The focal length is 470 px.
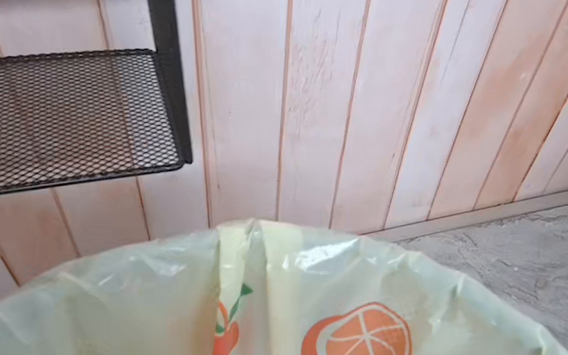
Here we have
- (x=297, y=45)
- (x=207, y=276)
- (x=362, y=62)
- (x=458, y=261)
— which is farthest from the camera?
(x=458, y=261)

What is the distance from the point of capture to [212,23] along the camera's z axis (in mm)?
380

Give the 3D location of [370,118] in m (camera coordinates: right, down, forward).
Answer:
(0.085, -0.050, 0.481)

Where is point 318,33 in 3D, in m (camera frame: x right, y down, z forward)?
(0.028, -0.105, 0.413)

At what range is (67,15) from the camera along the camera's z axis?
13.59 inches

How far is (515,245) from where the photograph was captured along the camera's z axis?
564 mm

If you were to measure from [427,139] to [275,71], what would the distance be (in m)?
0.196

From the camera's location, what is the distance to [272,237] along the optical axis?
0.188 meters

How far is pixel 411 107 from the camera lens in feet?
1.605

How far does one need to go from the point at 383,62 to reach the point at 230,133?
0.151 meters

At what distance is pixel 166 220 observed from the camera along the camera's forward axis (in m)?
0.468

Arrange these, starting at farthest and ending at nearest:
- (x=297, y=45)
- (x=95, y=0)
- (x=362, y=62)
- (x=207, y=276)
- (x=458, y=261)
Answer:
(x=458, y=261) → (x=362, y=62) → (x=297, y=45) → (x=95, y=0) → (x=207, y=276)

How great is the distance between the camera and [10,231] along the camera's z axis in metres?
0.427

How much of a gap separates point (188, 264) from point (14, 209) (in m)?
0.304

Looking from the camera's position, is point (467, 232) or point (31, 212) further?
point (467, 232)

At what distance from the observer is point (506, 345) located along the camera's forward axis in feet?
0.549

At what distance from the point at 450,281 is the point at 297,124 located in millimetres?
292

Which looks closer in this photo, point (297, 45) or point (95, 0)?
point (95, 0)

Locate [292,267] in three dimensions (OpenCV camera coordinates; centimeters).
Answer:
(0.3, 3.5, 18.9)

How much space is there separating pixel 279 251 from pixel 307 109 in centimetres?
27.8

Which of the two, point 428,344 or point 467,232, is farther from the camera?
point 467,232

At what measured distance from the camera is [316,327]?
19.9 centimetres
